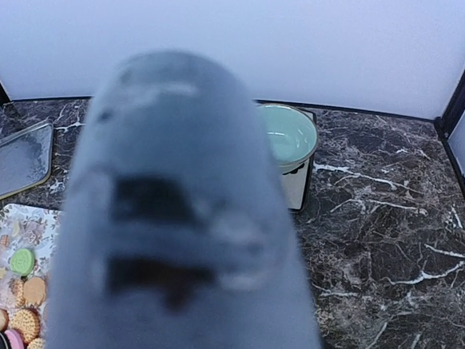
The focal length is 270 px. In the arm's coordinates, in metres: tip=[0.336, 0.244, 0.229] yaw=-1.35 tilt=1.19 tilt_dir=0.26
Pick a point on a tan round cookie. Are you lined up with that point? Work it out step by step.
Tan round cookie: at (25, 323)
Going straight down, the gripper lands at: (223, 340)
Offset right in the picture ≈ -0.252 m
Offset up in the picture ≈ -0.007 m (as if seen from straight overhead; perspective puts the point's pixel above the landing spot)
Picture right, in the arm's axes = (cos(yaw), sin(yaw)) = (cos(-1.35), sin(-1.35)) = (0.219, -0.976)
Picture up, in the arm's axes = (-sin(yaw), cos(yaw)) = (0.976, 0.219)
Move = offset right × picture right + offset up × picture up = -0.252 × (0.219, -0.976) + (-0.007) × (0.976, 0.219) = (-0.062, 0.244) m
Target = tip + move = (0.336, 0.244) + (-0.062, 0.244) = (0.274, 0.488) m
Length of the move = √((-0.062)² + 0.244²) = 0.252 m
Lined up (within 0.02 m)? 0.252 ≥ 0.02, so no
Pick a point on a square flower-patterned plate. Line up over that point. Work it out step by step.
Square flower-patterned plate: at (29, 227)
Going straight down, the gripper lands at: (223, 340)
Offset right in the picture ≈ -0.303 m
Offset up in the picture ≈ 0.144 m
Picture right, in the arm's axes = (cos(yaw), sin(yaw)) = (cos(-1.35), sin(-1.35)) = (0.219, -0.976)
Picture up, in the arm's axes = (-sin(yaw), cos(yaw)) = (0.976, 0.219)
Move = offset right × picture right + offset up × picture up = -0.303 × (0.219, -0.976) + 0.144 × (0.976, 0.219) = (0.074, 0.327) m
Target = tip + move = (0.336, 0.244) + (0.074, 0.327) = (0.410, 0.571) m
Length of the move = √(0.074² + 0.327²) = 0.335 m
Already lined up (within 0.02 m)? 0.335 ≥ 0.02, so no
